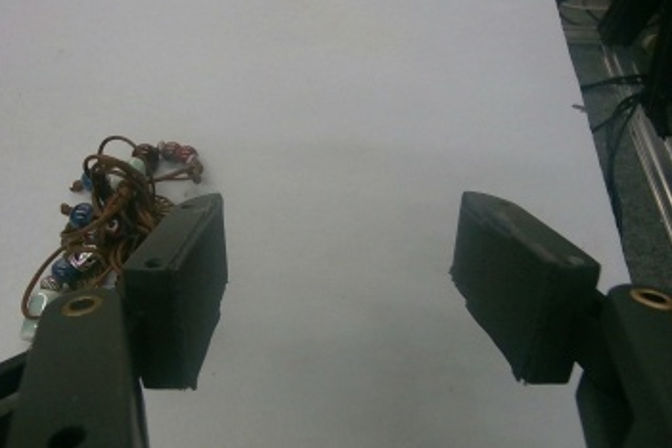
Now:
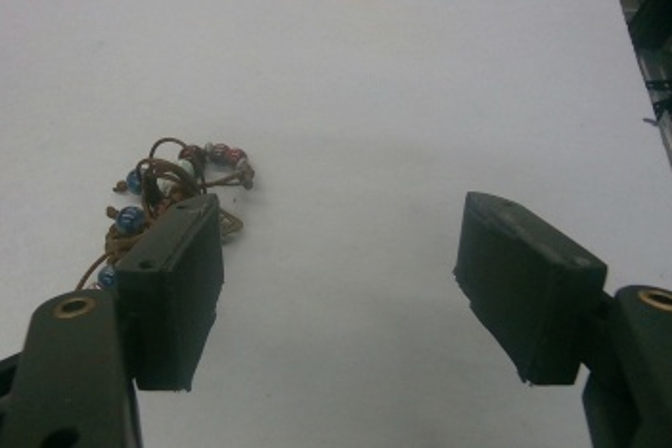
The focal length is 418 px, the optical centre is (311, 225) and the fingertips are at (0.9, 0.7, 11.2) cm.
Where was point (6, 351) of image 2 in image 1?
out of view
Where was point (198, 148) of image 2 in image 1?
[150, 146]
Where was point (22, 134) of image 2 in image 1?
out of view
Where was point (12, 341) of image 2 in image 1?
out of view
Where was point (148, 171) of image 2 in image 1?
[95, 167]
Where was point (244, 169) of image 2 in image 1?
[192, 164]
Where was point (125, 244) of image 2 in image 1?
[76, 238]
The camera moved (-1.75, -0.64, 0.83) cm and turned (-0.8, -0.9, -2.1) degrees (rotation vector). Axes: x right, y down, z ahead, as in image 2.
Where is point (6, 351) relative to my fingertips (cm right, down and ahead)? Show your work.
Same point in image 1: out of view, so can't triangulate
Estimated depth ≈ 12.7 cm
Right of the camera ≈ -9.4 cm
Down from the camera ≈ 3.9 cm
Offset = (right, down, depth) − fingertips = (-9.4, 3.9, 12.7) − (0.9, 0.7, 11.2) = (-10.3, 3.2, 1.5) cm
Is that point where the fingertips would close? no
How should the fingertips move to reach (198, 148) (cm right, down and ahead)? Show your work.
Same point in image 1: (150, 146)
Lens distortion: small
Without the rotation = (150, 146) rotated by (0.8, 0.9, 2.1) degrees = (160, 135)
Parallax in x = 160 − 198 = -38 px
Pixels from centre = 160 − 311 = -151 px
Depth = (focal length × move right − pixels from centre × move ahead) / parallax = (418 × (-1.75) − (-151) × 0.83) / (-38) = (-731.5 − (-125.33)) / (-38) = -606.17 / (-38) = 16.0 cm
Right of the camera = (x − centre x) × depth / focal length = (198 − 311) × 16.0 / 418 = -4.3 cm
Down from the camera = (y − centre y) × depth / focal length = (148 − 225) × 16.0 / 418 = -2.9 cm
Offset = (right, down, depth) − fingertips = (-4.3, -2.9, 16.0) − (0.9, 0.7, 11.2) = (-5.2, -3.6, 4.8) cm
Is that point where the fingertips would close? no
